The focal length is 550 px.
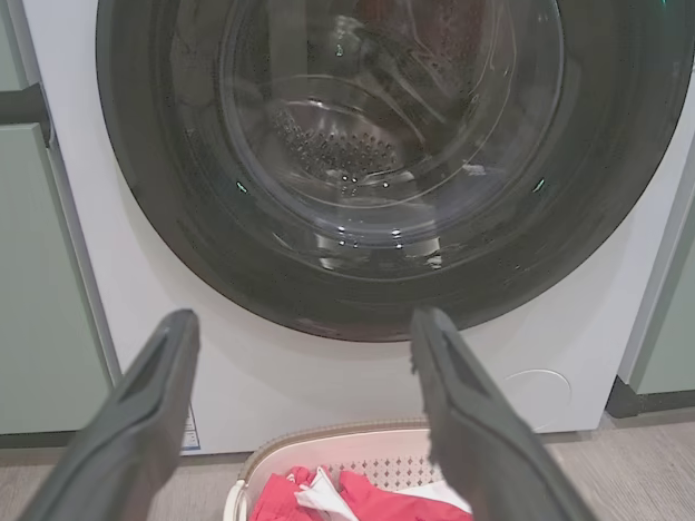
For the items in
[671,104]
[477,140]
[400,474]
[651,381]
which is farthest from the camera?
[651,381]

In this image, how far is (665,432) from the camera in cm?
78.5

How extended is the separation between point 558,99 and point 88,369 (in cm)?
57.0

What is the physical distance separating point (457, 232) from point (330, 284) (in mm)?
138

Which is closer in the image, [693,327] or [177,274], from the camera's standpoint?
[177,274]

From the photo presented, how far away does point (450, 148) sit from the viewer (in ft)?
1.788

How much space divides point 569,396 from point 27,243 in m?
0.657

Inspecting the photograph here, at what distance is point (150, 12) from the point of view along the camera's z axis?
41.9 cm

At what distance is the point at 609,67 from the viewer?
46.7cm

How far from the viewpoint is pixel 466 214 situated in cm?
56.6

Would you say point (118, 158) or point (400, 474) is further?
point (400, 474)

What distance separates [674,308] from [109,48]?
65.6cm

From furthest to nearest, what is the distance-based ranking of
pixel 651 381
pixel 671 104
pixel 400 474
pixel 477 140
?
pixel 651 381 → pixel 400 474 → pixel 477 140 → pixel 671 104

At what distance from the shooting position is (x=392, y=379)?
667 millimetres

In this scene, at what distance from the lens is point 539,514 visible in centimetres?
6.6

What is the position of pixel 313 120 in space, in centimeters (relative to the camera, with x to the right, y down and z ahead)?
(-3.2, -13.5, 52.7)

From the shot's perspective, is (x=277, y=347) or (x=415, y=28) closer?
(x=415, y=28)

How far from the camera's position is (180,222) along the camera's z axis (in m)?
0.505

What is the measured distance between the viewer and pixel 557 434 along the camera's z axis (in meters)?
0.783

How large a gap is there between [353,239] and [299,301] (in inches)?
3.42

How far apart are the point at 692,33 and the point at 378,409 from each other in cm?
50.3

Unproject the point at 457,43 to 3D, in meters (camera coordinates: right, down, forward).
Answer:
(0.097, -0.193, 0.492)

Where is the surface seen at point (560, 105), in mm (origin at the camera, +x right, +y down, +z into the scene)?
(188, -138, 492)
